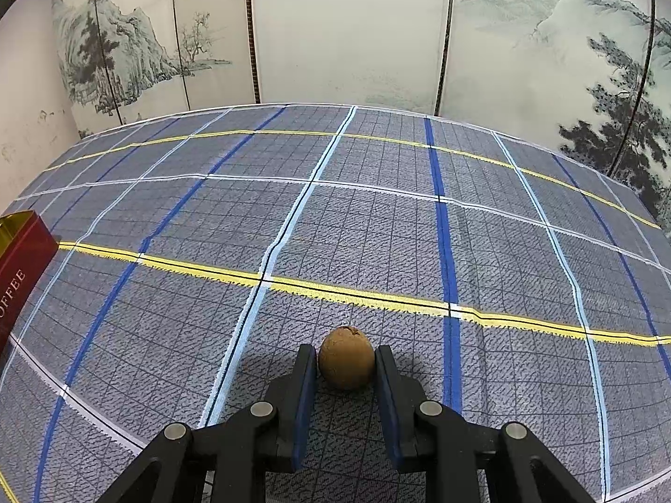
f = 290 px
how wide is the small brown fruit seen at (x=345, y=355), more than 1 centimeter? Yes.
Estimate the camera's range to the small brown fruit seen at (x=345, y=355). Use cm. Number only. 10.9
